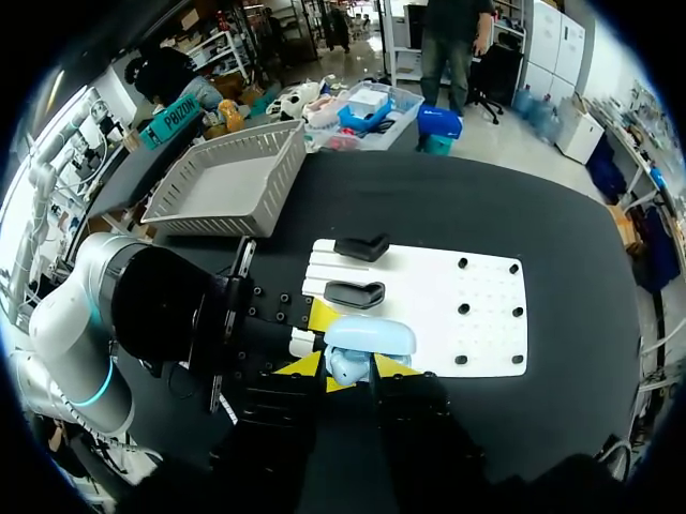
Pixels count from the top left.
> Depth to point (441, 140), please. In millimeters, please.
1040 mm
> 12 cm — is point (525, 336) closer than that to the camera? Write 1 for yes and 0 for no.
0
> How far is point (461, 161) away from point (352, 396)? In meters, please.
0.435 m
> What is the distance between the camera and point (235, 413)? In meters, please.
0.230 m
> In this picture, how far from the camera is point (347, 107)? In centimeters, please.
60.6 cm
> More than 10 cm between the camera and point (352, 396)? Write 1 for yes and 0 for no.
1
